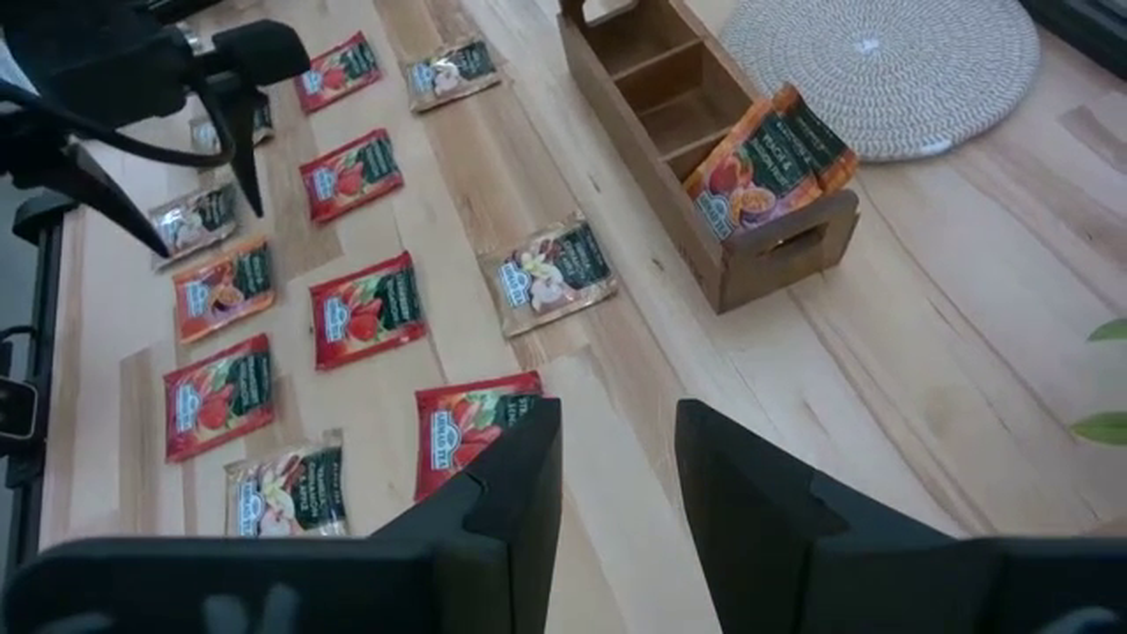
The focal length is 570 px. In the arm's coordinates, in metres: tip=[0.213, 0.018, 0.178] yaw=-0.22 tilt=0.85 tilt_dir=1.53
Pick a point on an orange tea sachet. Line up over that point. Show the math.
Orange tea sachet: at (752, 182)
Spot straight below the gripper: (664, 538)
Error right in the picture ≈ 0.062 m
Error up in the picture ≈ 0.174 m
Picture right, in the arm's axes = (cos(yaw), sin(yaw)) = (cos(-0.22), sin(-0.22)) = (0.976, -0.218)
Picture up, in the arm's axes = (-sin(yaw), cos(yaw)) = (0.218, 0.976)
Move = error right · picture right + error up · picture up = 0.062 · (0.976, -0.218) + 0.174 · (0.218, 0.976) = (0.098, 0.156) m
Target = tip + move = (0.213, 0.018) + (0.098, 0.156) = (0.311, 0.174) m
Length of the move = √(0.098² + 0.156²) = 0.184 m
Lined up before moving (within 0.02 m)? 0.184 ≥ 0.02, so no
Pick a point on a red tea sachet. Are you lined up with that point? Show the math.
Red tea sachet: at (217, 390)
Spot straight below the gripper: (664, 538)
Error right in the picture ≈ -0.283 m
Error up in the picture ≈ 0.094 m
Picture right, in the arm's axes = (cos(yaw), sin(yaw)) = (cos(-0.22), sin(-0.22)) = (0.976, -0.218)
Picture up, in the arm's axes = (-sin(yaw), cos(yaw)) = (0.218, 0.976)
Move = error right · picture right + error up · picture up = -0.283 · (0.976, -0.218) + 0.094 · (0.218, 0.976) = (-0.256, 0.153) m
Target = tip + move = (0.213, 0.018) + (-0.256, 0.153) = (-0.043, 0.171) m
Length of the move = √((-0.256)² + 0.153²) = 0.298 m
Lined up (within 0.02 m)? 0.298 ≥ 0.02, so no
